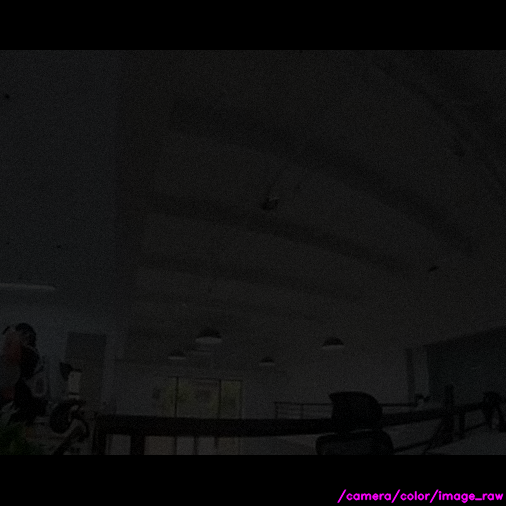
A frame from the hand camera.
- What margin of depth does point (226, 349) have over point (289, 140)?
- 12.2 feet
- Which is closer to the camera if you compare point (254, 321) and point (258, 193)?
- point (258, 193)
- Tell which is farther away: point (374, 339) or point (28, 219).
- point (374, 339)
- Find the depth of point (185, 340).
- 21.0 feet
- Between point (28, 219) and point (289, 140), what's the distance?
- 12.3 feet
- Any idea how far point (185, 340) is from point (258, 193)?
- 14.5 feet
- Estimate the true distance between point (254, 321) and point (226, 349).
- 3.4 feet
